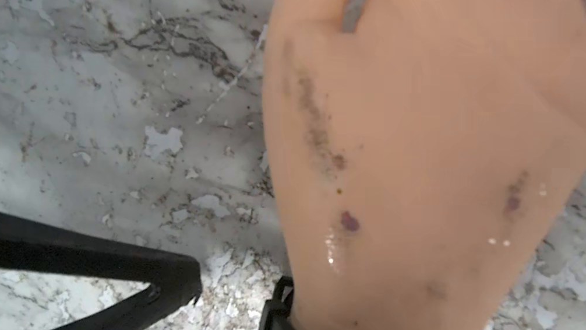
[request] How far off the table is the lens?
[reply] 135 millimeters
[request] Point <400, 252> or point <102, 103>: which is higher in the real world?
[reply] Point <400, 252>
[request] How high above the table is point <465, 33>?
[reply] 34 millimeters
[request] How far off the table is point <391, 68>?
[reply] 37 millimeters
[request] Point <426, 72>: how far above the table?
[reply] 36 millimeters
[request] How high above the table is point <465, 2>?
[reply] 31 millimeters
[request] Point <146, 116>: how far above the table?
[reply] 0 millimeters
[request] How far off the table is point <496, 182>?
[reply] 38 millimeters
